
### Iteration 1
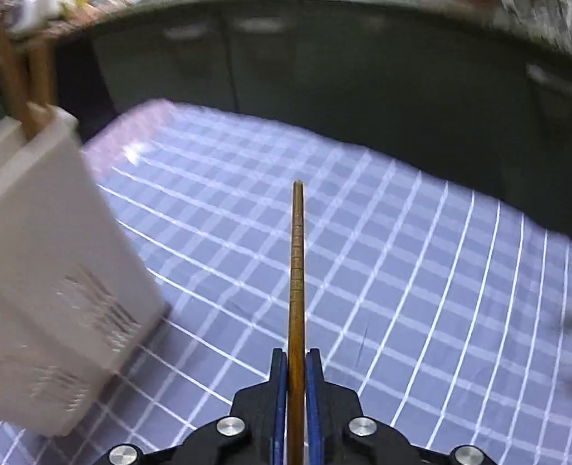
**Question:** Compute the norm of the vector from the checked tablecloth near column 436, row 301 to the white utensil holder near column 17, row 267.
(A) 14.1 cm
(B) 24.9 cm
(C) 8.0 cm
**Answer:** B

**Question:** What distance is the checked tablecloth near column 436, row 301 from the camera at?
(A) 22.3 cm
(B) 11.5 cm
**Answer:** A

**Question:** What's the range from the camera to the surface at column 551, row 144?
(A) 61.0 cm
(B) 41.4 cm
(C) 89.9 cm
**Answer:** A


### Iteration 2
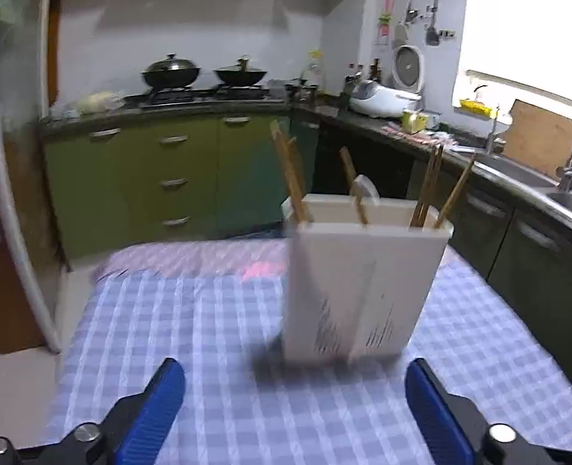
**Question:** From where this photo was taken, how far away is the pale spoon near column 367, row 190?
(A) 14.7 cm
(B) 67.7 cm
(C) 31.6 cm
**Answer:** C

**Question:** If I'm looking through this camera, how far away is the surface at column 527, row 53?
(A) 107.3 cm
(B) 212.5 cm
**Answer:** A

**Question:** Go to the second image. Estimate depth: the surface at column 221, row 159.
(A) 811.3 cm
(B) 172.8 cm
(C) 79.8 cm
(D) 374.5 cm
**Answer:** B

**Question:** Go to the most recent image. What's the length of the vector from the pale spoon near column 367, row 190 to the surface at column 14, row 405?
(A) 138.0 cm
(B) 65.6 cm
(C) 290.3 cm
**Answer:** A


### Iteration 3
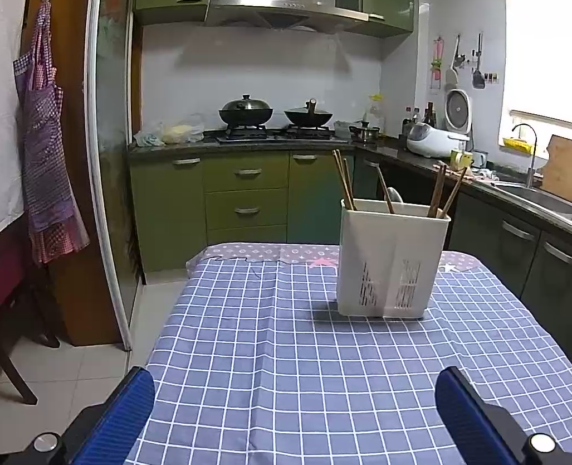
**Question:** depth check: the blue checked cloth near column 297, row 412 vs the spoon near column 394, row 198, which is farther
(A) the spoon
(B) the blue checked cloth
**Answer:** A

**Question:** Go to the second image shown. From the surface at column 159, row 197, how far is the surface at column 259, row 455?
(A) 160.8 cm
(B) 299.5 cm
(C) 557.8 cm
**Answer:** A

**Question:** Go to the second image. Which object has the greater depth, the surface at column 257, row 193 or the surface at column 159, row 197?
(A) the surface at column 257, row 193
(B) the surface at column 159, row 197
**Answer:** A

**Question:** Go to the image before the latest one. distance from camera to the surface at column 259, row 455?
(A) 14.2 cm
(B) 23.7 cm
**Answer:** B

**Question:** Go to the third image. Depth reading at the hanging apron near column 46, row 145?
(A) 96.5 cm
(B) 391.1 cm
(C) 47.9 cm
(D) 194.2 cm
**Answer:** A

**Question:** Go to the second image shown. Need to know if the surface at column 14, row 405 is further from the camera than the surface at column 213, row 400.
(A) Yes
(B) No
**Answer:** A

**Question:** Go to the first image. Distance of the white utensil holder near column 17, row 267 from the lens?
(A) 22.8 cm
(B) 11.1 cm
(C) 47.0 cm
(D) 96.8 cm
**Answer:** B

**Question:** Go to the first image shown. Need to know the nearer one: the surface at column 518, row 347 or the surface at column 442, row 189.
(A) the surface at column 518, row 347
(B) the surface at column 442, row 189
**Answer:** A

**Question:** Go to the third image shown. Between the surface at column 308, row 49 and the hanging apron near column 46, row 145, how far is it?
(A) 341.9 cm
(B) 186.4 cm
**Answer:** B

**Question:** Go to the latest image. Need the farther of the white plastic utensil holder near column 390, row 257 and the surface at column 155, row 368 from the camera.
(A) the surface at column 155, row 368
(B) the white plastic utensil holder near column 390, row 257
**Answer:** B

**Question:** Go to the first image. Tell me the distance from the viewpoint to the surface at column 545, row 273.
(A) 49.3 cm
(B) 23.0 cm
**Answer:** B

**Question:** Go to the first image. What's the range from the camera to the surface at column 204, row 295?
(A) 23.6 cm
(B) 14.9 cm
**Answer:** A

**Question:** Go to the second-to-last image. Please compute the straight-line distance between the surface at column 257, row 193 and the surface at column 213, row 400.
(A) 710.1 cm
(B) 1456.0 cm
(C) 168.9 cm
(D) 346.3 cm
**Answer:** C

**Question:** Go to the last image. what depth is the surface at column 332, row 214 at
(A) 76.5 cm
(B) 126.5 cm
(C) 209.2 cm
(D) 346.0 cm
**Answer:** C

